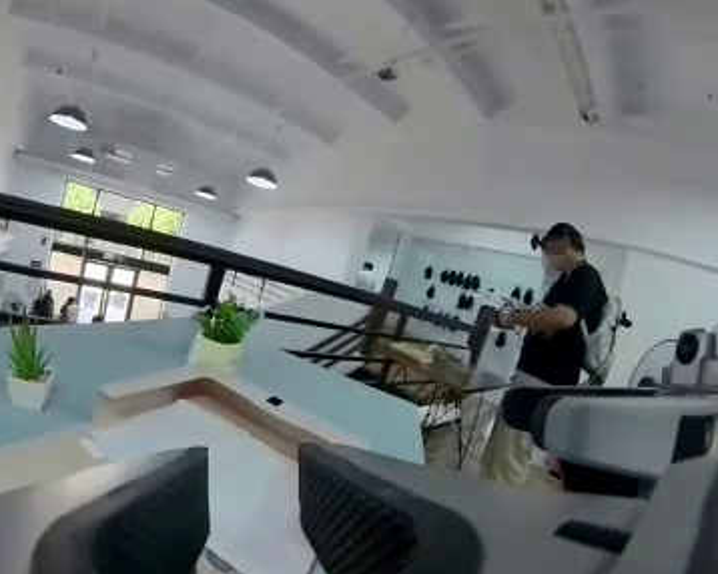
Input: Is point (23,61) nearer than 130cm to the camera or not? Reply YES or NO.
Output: NO
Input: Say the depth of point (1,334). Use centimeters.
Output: 29.2
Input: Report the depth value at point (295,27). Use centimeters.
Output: 287.4
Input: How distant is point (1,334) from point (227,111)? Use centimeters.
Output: 538.4
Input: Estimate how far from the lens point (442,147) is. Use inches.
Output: 157.9
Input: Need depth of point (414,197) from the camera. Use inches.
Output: 164.4
